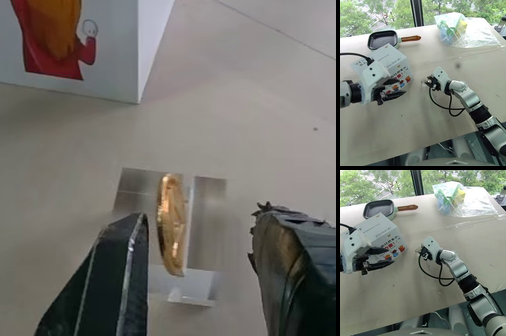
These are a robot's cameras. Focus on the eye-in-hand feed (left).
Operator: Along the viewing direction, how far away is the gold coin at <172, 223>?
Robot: Roughly 10.9 centimetres from the viewpoint.
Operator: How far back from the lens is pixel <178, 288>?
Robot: It's roughly 12.3 centimetres from the lens.
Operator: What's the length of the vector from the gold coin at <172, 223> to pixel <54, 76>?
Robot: 9.2 centimetres or so.
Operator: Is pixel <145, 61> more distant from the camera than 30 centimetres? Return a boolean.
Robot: False
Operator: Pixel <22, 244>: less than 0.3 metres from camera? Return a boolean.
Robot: True
